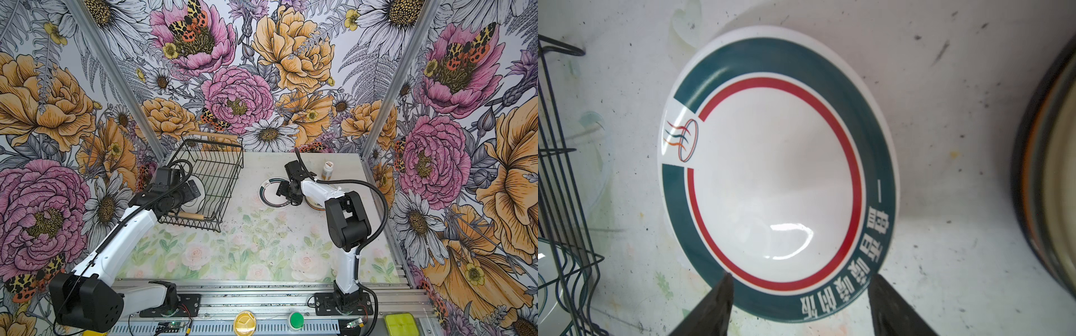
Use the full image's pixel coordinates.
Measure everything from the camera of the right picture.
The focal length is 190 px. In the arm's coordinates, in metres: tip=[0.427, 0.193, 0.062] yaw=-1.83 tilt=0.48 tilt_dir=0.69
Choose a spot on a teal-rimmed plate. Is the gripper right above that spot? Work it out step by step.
Teal-rimmed plate: at (776, 180)
Spot straight below the gripper: (819, 250)
Gap right in the image ≈ -0.031 m
Gap up in the image ≈ 0.040 m
Image right, in the arm's axes = (cos(yaw), sin(yaw)) = (cos(-1.83), sin(-1.83)) = (-0.256, -0.967)
Image up, in the arm's axes = (-sin(yaw), cos(yaw)) = (0.967, -0.256)
Move = gap right · image right + gap up · image up = -0.031 · (-0.256, -0.967) + 0.040 · (0.967, -0.256) = (0.047, 0.020) m
Goal = tip + move = (0.427, 0.193) + (0.047, 0.020) = (0.474, 0.213) m
Length of the move = √(0.047² + 0.020²) = 0.051 m
Lined up (within 0.02 m)? 0.051 ≥ 0.02, so no
